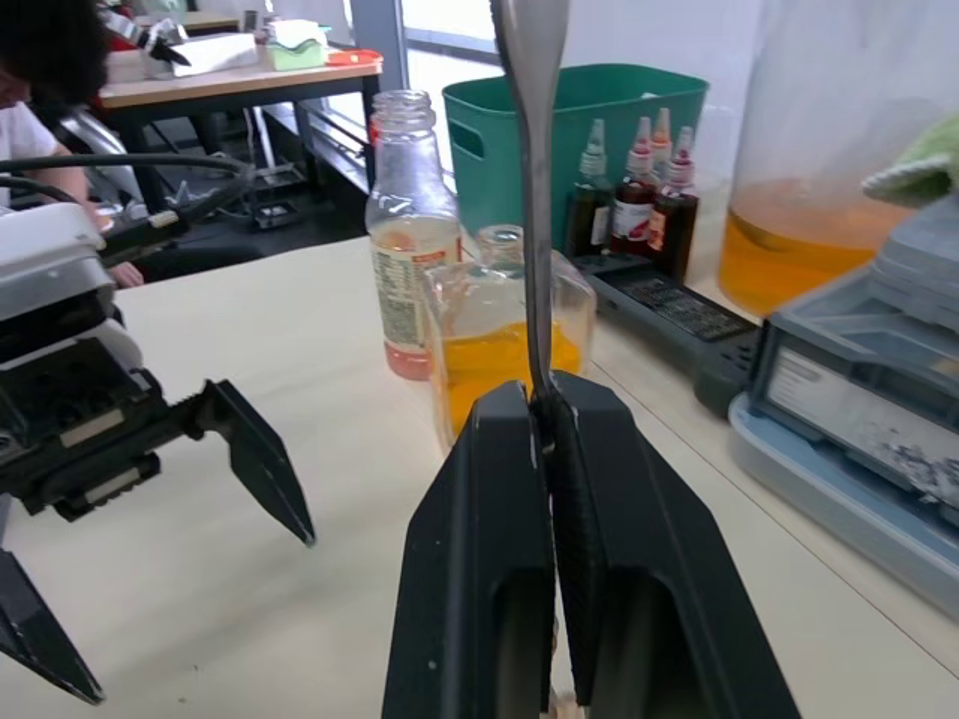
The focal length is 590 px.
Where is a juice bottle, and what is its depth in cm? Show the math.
Location: (411, 208)
Endpoints: (372, 242), (459, 228)
Apparent span = sqrt((459 - 372)**2 + (242 - 228)**2) = 88 px
Actual span ~ 5.9 cm
Depth = focal length * actual span / apparent span = 590 * 5.9 / 88 = 39.6 cm
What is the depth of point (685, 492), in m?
0.069
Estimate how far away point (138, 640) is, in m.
0.275
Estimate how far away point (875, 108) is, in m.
0.383
